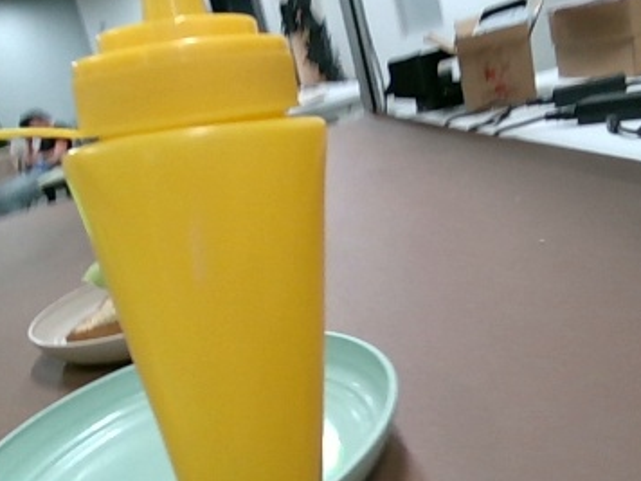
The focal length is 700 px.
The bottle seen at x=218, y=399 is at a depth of 10.6 cm.
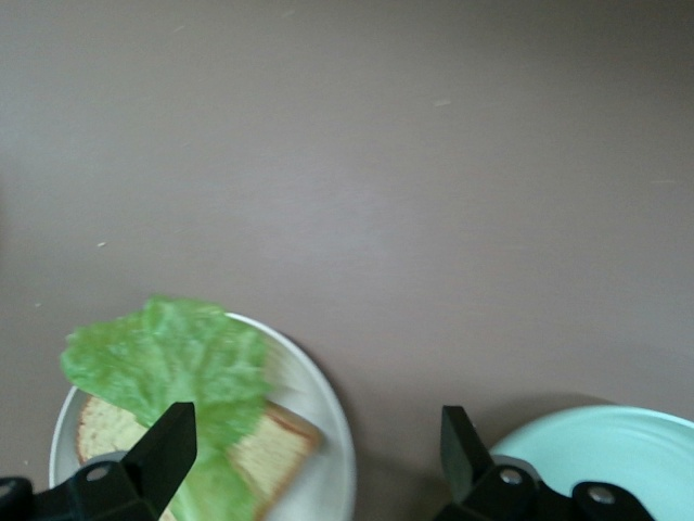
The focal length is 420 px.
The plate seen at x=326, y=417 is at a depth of 26.1 cm.
